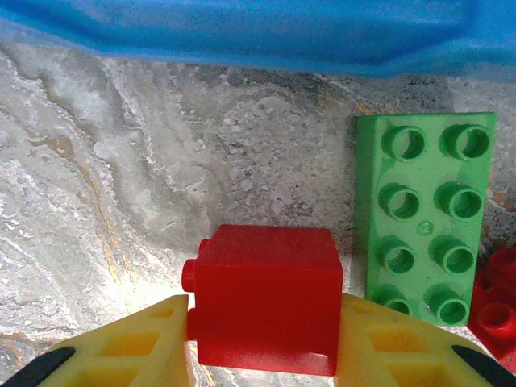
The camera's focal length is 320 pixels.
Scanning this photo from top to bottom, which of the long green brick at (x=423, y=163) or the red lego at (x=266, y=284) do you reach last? the red lego
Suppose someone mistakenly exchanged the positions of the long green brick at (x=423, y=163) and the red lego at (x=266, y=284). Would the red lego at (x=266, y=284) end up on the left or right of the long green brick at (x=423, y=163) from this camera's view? right
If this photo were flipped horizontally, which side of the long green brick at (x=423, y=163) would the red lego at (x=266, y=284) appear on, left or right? right
